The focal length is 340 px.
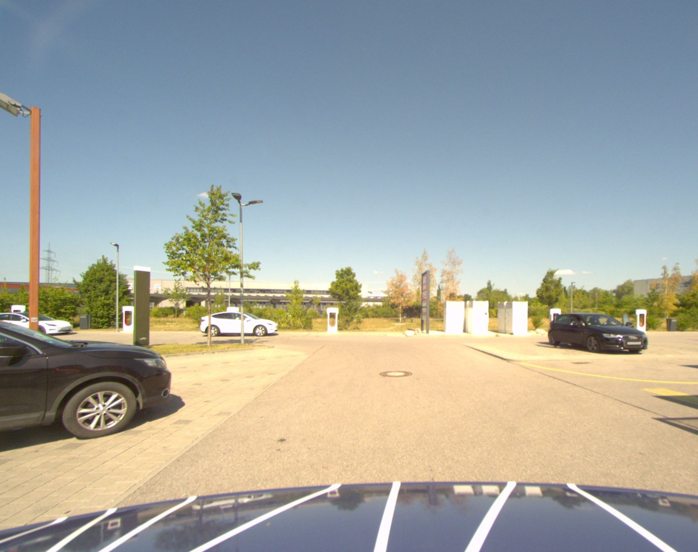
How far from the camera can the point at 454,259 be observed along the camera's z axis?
133ft

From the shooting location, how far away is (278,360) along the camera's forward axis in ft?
38.4

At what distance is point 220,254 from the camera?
539 inches

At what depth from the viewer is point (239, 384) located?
26.8 feet

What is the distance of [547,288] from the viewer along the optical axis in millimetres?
32561

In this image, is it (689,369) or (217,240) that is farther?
(217,240)

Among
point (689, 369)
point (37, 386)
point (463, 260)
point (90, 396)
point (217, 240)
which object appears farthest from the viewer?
point (463, 260)

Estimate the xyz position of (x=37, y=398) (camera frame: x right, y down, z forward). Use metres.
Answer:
(-3.36, 1.37, 4.15)

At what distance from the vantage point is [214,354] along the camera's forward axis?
12804 millimetres

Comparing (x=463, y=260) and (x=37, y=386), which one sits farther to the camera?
(x=463, y=260)

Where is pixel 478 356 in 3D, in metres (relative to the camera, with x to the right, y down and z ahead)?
(4.53, 2.77, 11.04)

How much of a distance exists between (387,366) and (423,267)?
3458cm

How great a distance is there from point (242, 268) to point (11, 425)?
35.5 ft

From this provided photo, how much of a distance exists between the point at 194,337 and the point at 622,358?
2221cm

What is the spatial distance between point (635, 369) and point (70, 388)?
1157 centimetres

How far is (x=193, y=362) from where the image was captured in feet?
37.4

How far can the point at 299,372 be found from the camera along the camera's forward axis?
9.24 metres

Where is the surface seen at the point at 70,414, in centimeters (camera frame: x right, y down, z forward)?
(-316, 163, 430)

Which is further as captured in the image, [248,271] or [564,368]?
[248,271]

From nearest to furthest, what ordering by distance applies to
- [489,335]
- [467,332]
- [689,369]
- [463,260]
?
[689,369] < [489,335] < [467,332] < [463,260]

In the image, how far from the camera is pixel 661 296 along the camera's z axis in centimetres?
4323

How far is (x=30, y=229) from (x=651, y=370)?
15119 millimetres

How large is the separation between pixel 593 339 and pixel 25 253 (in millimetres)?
15902
